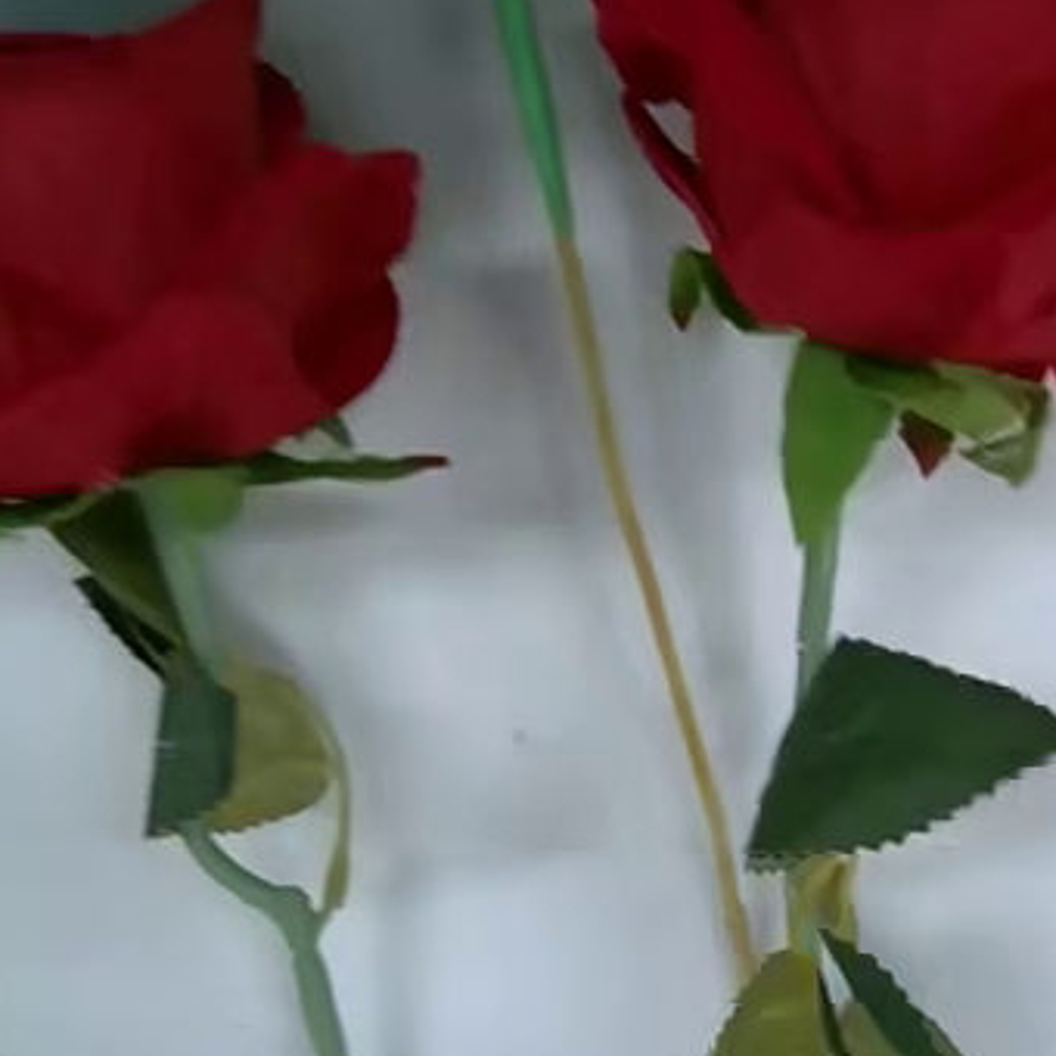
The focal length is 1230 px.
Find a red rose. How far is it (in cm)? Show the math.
Position in the image: (85, 265)
Opposite edges: (118, 39), (187, 465)
Size in the image = sqrt((187 - 118)^2 + (465 - 39)^2) = 432 px
Physical size ≈ 5.5 cm
Distance = focal length * physical size / size in the image = 1230 * 5.5 / 432 = 15.7 cm
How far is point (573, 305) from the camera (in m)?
0.204
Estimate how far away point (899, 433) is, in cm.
20.6
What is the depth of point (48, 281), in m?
0.152
